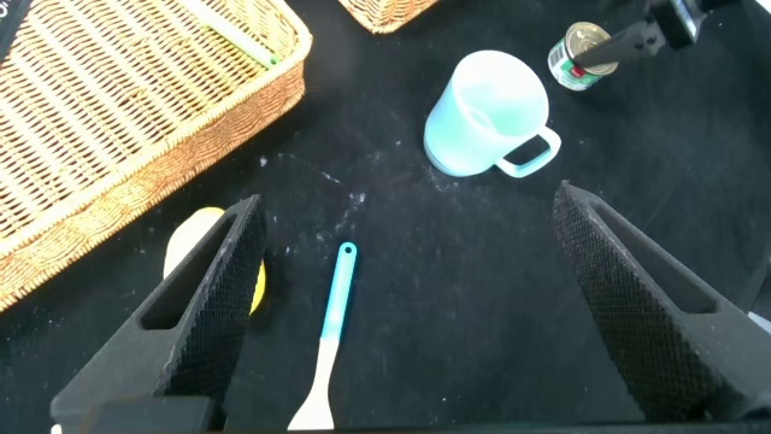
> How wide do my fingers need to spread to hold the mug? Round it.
~9 centimeters.
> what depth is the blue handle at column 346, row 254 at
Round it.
~31 centimeters.
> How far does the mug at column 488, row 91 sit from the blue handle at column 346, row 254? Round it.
~18 centimeters.
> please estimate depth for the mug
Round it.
~33 centimeters.
